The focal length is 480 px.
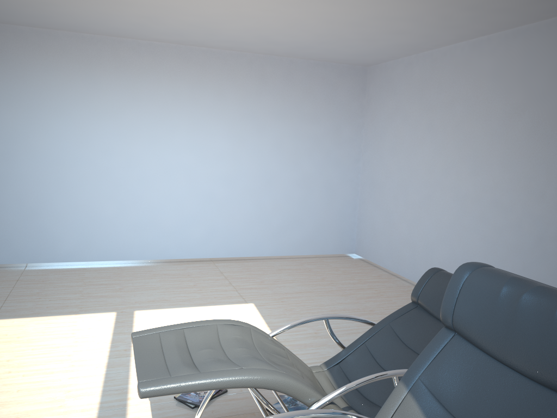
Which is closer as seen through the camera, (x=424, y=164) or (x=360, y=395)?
(x=360, y=395)

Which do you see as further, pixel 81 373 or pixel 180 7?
pixel 180 7

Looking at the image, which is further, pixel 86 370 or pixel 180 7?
pixel 180 7

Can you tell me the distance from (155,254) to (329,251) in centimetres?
266

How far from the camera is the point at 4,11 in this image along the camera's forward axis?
5069mm

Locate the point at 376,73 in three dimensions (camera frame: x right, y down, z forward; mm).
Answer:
(1444, -1995, 7093)

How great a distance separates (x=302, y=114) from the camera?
707 centimetres

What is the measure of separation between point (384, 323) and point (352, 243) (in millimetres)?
4669

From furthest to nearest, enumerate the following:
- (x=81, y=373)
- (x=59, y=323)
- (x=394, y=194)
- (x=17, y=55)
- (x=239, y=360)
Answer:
(x=394, y=194) > (x=17, y=55) > (x=59, y=323) > (x=81, y=373) > (x=239, y=360)

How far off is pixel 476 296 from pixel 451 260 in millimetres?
3895

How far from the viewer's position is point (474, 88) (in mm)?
5211

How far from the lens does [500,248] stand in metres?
4.85

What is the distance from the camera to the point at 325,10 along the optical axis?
443cm

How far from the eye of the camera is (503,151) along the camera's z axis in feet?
15.8

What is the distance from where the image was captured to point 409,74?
249 inches

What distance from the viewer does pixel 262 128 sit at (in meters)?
6.90

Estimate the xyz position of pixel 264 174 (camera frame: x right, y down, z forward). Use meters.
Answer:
(-0.21, -0.49, 7.01)

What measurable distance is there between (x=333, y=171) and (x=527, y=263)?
3380 millimetres

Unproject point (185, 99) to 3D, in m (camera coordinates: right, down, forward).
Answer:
(-1.25, -1.47, 6.49)

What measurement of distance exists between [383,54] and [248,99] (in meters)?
1.92

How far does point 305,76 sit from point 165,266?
11.0 feet

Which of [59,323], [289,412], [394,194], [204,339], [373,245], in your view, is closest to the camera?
[289,412]

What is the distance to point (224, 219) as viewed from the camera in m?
6.90
